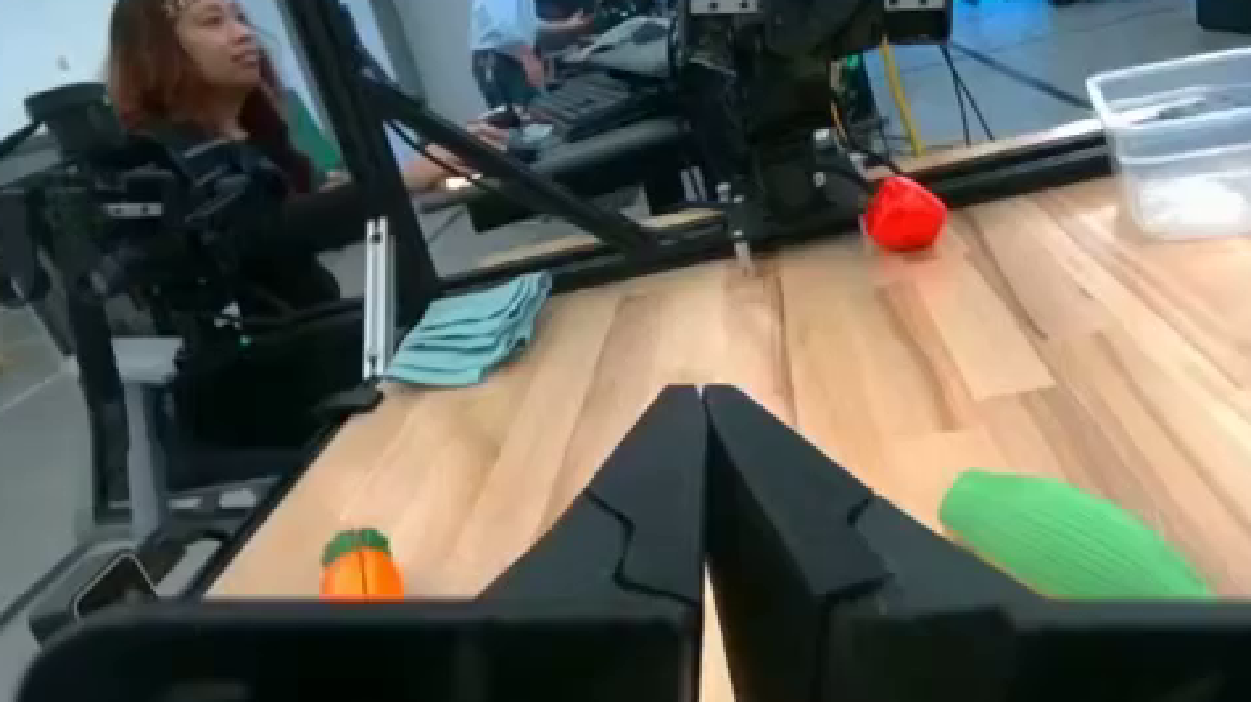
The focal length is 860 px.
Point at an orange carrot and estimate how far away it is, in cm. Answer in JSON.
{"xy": [357, 579], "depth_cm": 37.8}
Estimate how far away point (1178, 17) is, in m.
4.252
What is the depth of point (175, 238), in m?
0.815
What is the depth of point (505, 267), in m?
0.843
